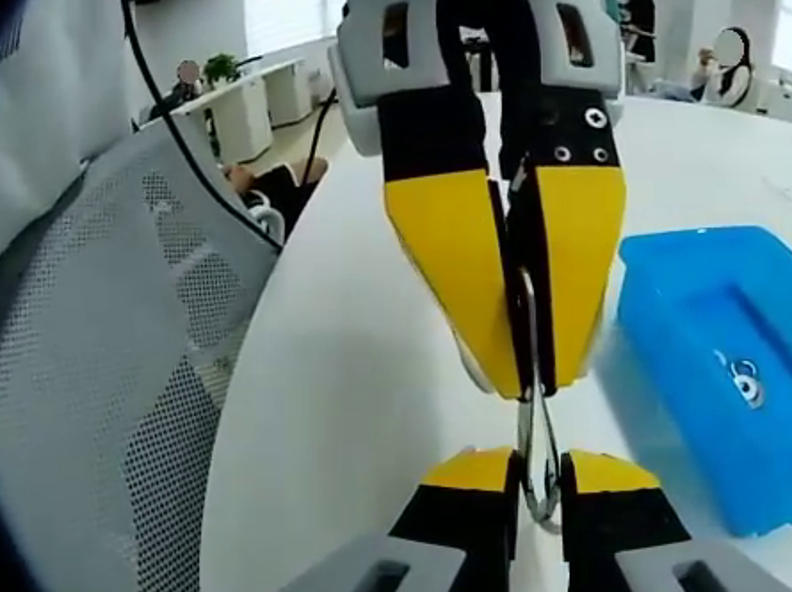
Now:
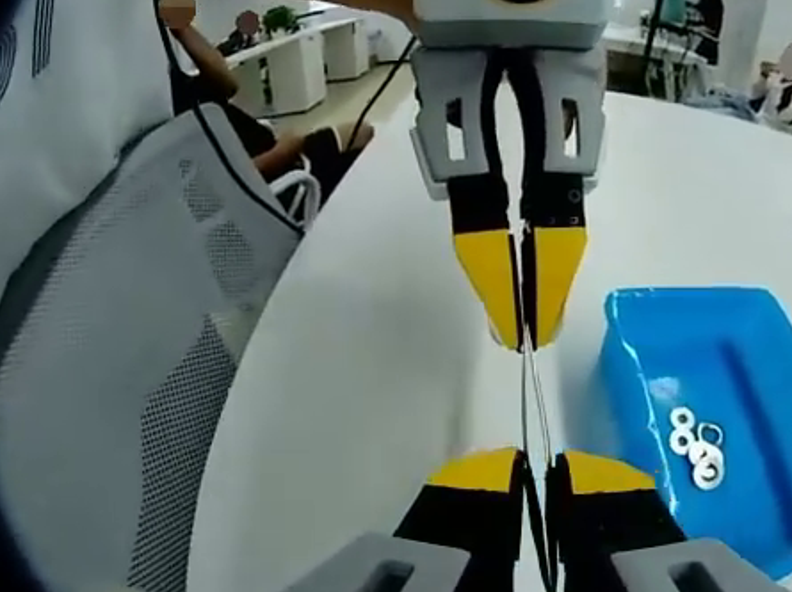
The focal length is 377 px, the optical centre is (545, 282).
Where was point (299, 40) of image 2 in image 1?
[241, 86]
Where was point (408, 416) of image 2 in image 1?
[430, 404]
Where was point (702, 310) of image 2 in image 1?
[707, 252]
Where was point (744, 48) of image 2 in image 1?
[678, 43]
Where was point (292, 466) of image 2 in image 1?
[306, 483]
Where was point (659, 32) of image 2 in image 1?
hidden
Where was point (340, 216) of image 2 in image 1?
[317, 225]
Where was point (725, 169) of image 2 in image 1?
[686, 145]
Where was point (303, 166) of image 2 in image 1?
[262, 202]
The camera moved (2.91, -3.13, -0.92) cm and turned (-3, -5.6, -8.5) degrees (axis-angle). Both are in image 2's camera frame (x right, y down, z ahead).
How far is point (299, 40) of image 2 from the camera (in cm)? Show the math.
Same point in image 1: (241, 86)
Lens distortion: too large to triangulate
Estimated depth: about 215.0 cm
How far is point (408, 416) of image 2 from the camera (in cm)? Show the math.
Same point in image 1: (430, 404)
Lens distortion: too large to triangulate
Estimated depth: about 19.0 cm
